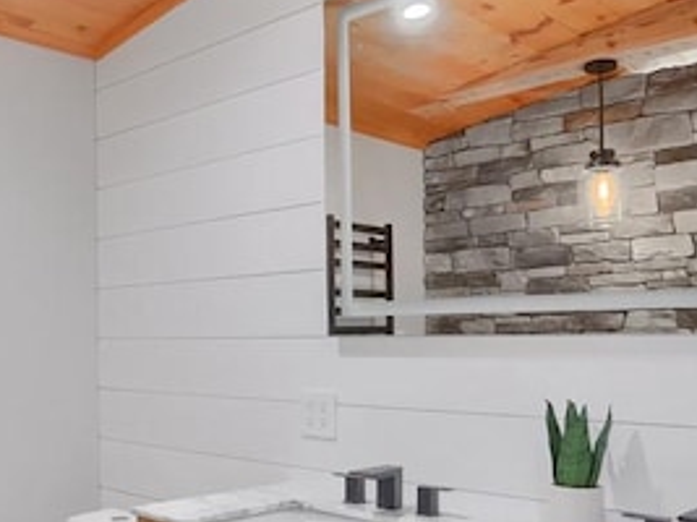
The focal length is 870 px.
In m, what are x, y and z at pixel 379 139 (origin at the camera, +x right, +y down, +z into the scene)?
(0.07, -0.30, 2.28)

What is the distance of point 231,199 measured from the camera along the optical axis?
2562mm

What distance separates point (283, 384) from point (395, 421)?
1.25 feet

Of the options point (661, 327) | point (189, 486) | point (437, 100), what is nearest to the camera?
point (661, 327)

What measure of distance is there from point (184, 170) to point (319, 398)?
88cm

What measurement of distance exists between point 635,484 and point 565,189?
618 mm

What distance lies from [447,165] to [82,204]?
145 centimetres

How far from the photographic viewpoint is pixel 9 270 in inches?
108

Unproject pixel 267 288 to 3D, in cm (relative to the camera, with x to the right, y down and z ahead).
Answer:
(-24, 8, 246)

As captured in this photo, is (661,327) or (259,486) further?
(259,486)

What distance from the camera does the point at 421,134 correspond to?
7.22 feet

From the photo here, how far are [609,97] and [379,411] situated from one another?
0.88m

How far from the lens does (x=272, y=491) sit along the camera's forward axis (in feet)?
7.25

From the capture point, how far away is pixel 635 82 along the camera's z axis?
6.16ft

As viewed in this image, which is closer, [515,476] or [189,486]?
[515,476]

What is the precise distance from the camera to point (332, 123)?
2339 millimetres

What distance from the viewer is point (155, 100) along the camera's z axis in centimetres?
283

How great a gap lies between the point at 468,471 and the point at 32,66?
6.44 feet

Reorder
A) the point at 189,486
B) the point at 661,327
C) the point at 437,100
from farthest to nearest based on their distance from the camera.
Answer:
the point at 189,486 > the point at 437,100 > the point at 661,327

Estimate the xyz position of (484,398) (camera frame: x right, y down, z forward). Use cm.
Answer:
(30, 32, 204)

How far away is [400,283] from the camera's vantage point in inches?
86.9

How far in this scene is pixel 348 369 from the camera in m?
2.27

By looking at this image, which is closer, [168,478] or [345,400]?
[345,400]
